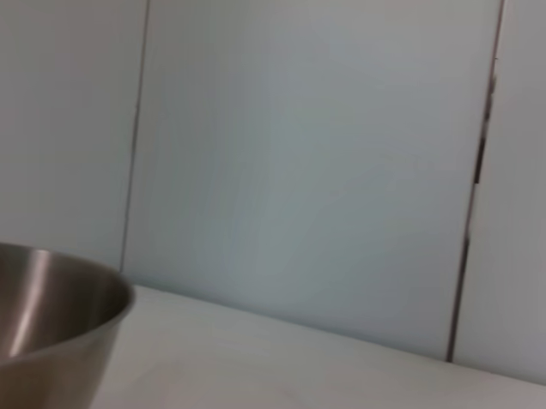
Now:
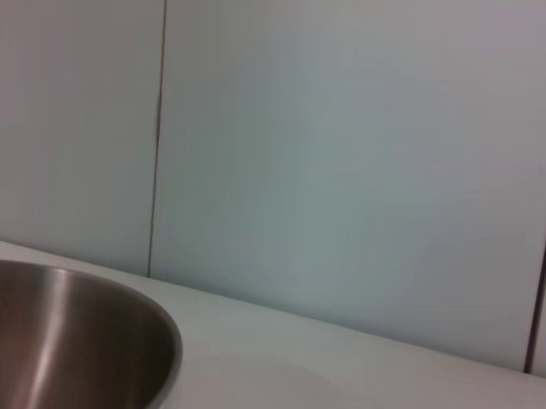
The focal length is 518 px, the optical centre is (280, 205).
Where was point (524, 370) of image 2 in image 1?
[447, 359]
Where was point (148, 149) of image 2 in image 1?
[124, 156]
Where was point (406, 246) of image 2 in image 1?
[349, 249]
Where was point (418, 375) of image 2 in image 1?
[349, 357]
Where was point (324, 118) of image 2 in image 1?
[282, 134]
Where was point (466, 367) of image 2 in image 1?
[394, 354]
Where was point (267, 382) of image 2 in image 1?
[215, 356]
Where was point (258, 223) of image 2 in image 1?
[221, 226]
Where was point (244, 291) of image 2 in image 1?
[206, 287]
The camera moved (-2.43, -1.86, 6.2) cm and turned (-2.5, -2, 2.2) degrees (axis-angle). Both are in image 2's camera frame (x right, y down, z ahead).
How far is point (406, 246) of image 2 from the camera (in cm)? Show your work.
In image 1: (349, 249)
Lens distortion: small
Without the rotation = (349, 249) rotated by (2.5, 2, -2.2) degrees = (368, 223)
Shift in x = 368 - 406 = -38 px
Pixels from centre = 368 - 280 = 88 px
Depth = (focal length * move right - pixels from centre * move ahead) / shift = (518 * (-2.43) - 88 * 6.2) / (-38) = (-1258.74 - 545.6) / (-38) = -1804.34 / (-38) = 47.5 cm
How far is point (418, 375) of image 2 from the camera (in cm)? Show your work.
In image 1: (349, 357)
Lens distortion: small
Without the rotation = (349, 357) rotated by (2.5, 2, -2.2) degrees = (372, 330)
Shift in x = 372 - 418 = -46 px
Pixels from centre = 372 - 280 = 92 px
Depth = (focal length * move right - pixels from centre * move ahead) / shift = (518 * (-2.43) - 92 * 6.2) / (-46) = (-1258.74 - 570.4) / (-46) = -1829.14 / (-46) = 39.8 cm
